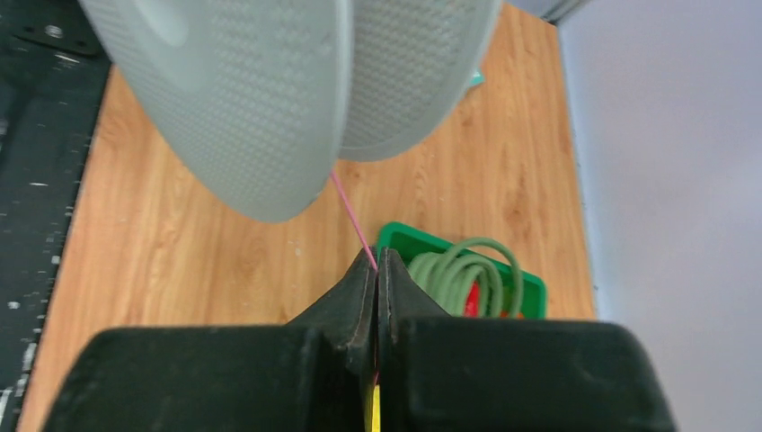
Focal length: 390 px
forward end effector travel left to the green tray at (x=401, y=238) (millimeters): 179
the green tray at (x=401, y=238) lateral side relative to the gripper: right
